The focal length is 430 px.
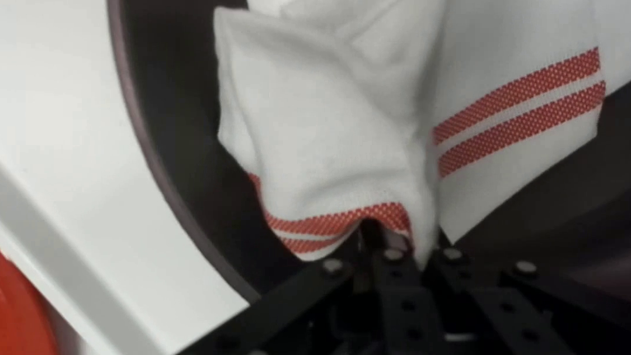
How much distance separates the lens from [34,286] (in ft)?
0.86

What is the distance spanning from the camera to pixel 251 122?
0.16 meters

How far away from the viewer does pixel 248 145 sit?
173 millimetres

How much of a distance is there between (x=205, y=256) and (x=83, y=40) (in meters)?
0.13

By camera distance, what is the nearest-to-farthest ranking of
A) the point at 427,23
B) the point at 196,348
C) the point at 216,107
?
the point at 196,348 → the point at 427,23 → the point at 216,107

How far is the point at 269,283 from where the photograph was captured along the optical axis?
0.19 m

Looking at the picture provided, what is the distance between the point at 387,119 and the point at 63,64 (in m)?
0.18

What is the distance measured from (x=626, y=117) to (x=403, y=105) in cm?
10.8

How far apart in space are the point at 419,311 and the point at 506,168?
0.342ft

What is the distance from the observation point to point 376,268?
4.84 inches

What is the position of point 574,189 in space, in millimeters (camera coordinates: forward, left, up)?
(193, -116, -5)

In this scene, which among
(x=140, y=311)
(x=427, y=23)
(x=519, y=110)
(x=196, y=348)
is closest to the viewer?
(x=196, y=348)

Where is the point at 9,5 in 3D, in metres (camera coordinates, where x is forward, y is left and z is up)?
(0.221, 0.156, 0.088)

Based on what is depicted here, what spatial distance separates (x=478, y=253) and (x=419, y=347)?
5.34 inches

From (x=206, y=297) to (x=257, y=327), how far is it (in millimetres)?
173

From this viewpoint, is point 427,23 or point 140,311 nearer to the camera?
point 427,23

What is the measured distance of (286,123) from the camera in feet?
0.50

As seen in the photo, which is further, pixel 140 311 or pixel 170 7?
pixel 140 311

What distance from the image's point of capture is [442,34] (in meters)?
0.15

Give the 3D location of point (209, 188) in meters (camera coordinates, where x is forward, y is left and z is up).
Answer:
(0.186, 0.046, -0.005)

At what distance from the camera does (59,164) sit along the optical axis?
0.24m

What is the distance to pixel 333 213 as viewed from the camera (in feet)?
0.49
